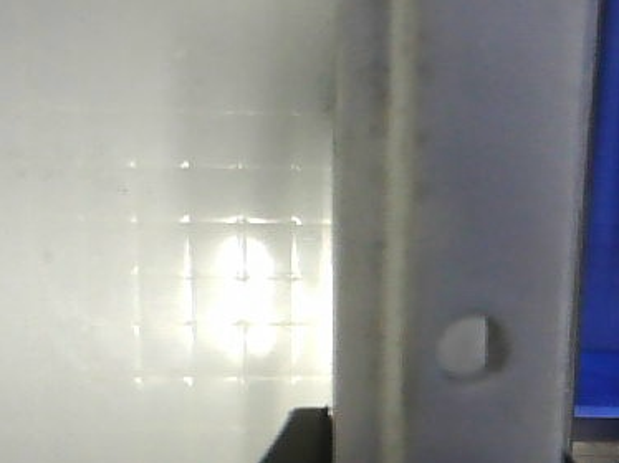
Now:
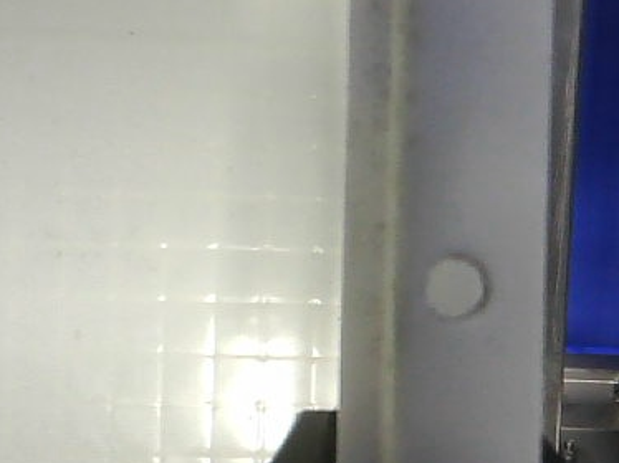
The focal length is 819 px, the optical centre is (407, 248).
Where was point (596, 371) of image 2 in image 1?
[597, 445]
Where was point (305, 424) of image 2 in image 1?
on the gripper
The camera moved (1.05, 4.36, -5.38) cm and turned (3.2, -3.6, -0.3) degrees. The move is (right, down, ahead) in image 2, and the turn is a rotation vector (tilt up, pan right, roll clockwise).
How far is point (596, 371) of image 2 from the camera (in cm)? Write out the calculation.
Same point in image 1: (597, 445)
Lens distortion: small
Without the rotation = (597, 445) rotated by (-3.2, 3.6, 0.3) degrees = (654, 499)
Parallax in y = 499 - 371 = 128 px
Pixels from centre = 499 - 248 = 251 px
Depth = (focal length · move down - pixels from centre · move ahead) / parallax = (819 · 4.36 - 251 · (-5.38)) / 128 = (3570.84 - (-1350.38)) / 128 = 4921.22 / 128 = 38.4 cm
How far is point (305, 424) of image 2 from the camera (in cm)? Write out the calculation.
Same point in image 1: it moves with the camera, so can't triangulate
Depth by eye ≈ 11.2 cm
